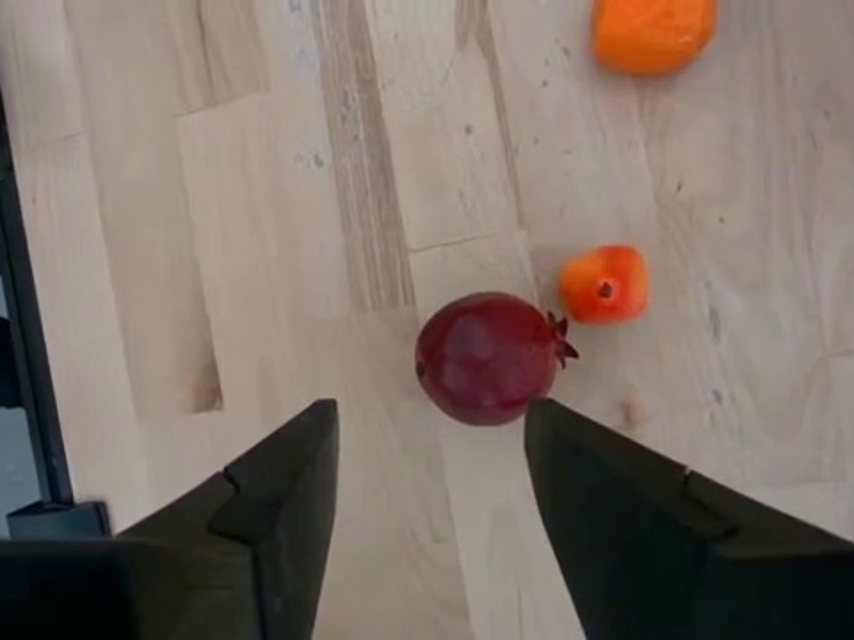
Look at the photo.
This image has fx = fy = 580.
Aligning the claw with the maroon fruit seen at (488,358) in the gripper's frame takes 27 millimeters to the right and 21 millimeters down.
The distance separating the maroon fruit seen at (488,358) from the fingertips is 83 millimeters.
